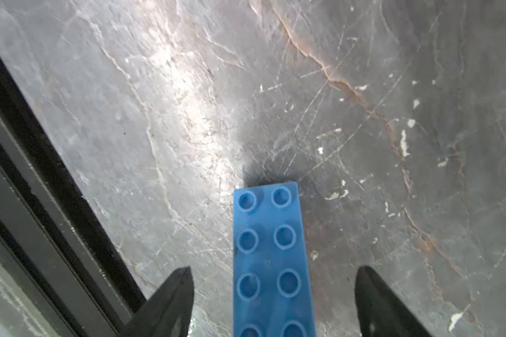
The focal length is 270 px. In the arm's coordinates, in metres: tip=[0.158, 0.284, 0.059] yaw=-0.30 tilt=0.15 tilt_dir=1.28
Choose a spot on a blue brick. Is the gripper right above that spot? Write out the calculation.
Blue brick: pixel (270, 263)
Spot straight below the gripper: (274, 250)
Offset right in the picture ≈ -0.002 m
Offset up in the picture ≈ -0.004 m
Picture right, in the arm's axes = (cos(yaw), sin(yaw)) = (cos(-0.30), sin(-0.30)) = (0.955, -0.296)
Picture up, in the arm's axes = (-sin(yaw), cos(yaw)) = (0.296, 0.955)
Move = offset right × picture right + offset up × picture up = -0.002 × (0.955, -0.296) + (-0.004) × (0.296, 0.955) = (-0.003, -0.003) m
Target = tip + move = (0.158, 0.284) + (-0.003, -0.003) = (0.155, 0.281) m
Length of the move = √((-0.003)² + (-0.003)²) = 0.004 m
Lined up (within 0.02 m)? 0.004 < 0.02, so yes
